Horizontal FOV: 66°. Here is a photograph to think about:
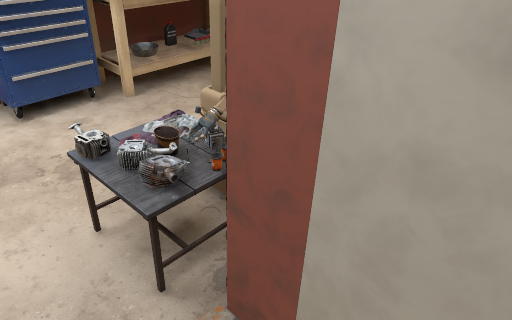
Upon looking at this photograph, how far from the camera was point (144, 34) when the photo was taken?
3871 millimetres

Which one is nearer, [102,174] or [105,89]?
[102,174]

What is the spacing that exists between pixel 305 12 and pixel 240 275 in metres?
0.95

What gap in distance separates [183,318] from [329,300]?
2.235 ft

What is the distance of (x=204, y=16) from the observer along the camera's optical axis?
4329mm

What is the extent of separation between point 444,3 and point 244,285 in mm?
1116

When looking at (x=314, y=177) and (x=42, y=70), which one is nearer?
(x=314, y=177)

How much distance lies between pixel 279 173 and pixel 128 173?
772 mm

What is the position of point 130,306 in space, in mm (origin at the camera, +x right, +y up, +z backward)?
(-503, -588, -1596)

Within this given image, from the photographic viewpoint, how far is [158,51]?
3647mm

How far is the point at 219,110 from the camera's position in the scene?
1.65m

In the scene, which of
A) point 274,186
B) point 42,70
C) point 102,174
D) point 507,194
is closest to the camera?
point 507,194

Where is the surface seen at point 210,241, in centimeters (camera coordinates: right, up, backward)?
(-22.0, -39.4, -192.6)

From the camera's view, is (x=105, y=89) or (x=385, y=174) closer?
(x=385, y=174)

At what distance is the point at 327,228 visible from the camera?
1039 millimetres

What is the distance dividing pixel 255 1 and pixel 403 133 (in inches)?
17.74

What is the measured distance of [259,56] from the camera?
97.8 centimetres

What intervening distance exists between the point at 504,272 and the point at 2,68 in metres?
3.00

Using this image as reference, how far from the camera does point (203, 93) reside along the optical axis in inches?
83.97

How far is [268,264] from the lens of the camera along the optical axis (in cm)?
128.6

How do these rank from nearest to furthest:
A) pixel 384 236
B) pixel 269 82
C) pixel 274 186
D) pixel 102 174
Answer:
pixel 384 236, pixel 269 82, pixel 274 186, pixel 102 174

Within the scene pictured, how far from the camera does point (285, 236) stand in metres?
1.17

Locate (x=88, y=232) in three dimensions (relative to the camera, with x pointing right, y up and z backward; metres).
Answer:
(-0.820, -0.355, -1.949)
